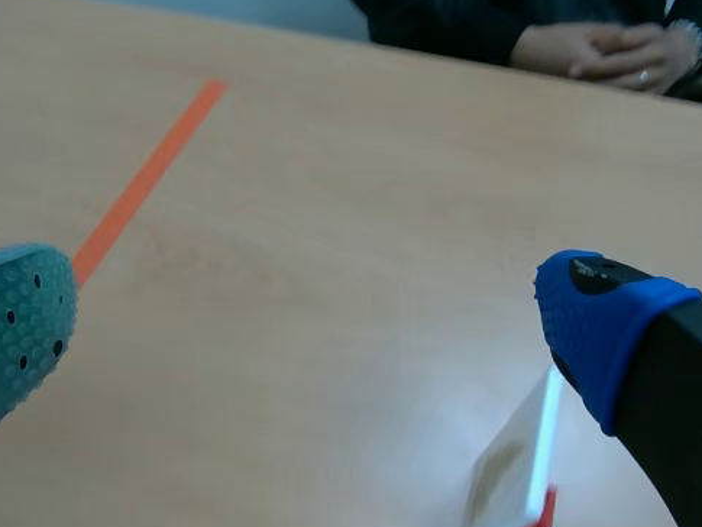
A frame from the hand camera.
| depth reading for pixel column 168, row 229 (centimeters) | 41.8 |
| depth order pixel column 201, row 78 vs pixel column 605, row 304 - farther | pixel column 201, row 78 |
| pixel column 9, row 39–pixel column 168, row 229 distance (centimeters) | 31.9 |
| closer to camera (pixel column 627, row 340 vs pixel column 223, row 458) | pixel column 627, row 340 |
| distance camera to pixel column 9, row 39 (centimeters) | 55.9 |
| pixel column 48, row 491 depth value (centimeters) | 30.9 |
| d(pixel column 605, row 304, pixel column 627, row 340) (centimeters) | 0.7 |
